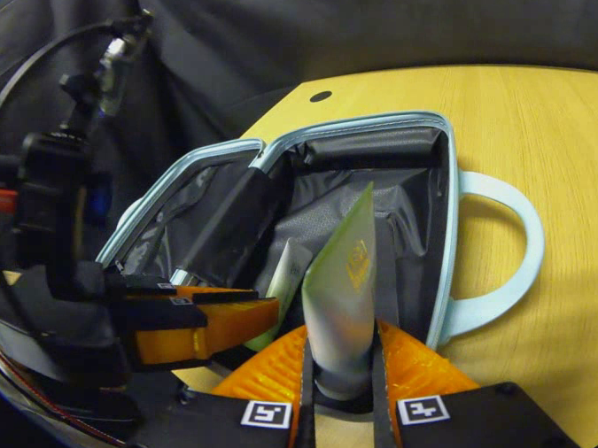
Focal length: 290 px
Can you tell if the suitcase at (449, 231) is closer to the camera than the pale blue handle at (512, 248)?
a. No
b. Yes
b

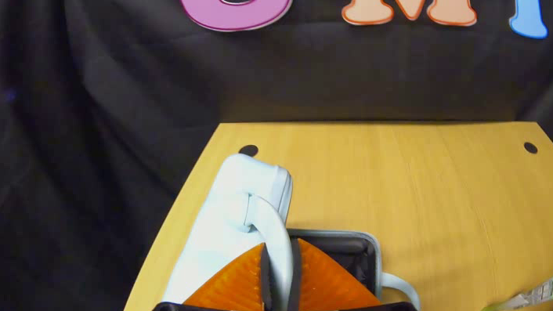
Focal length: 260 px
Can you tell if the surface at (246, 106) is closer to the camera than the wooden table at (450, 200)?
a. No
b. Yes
a

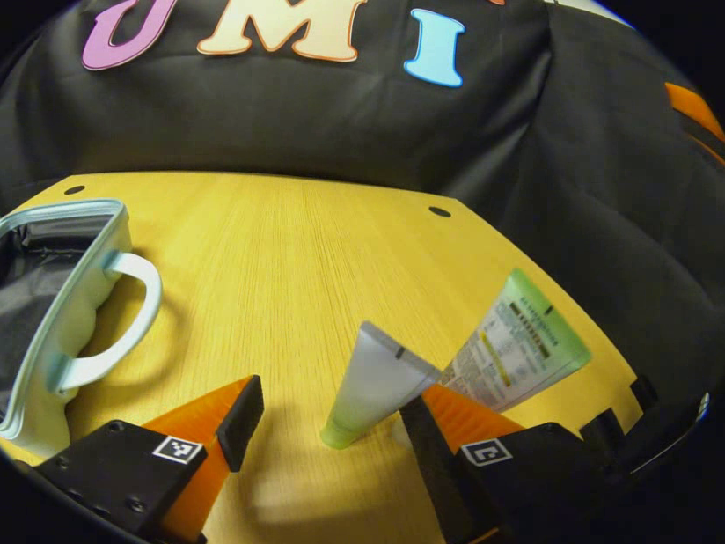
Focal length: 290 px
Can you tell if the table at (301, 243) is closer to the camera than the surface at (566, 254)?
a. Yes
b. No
a

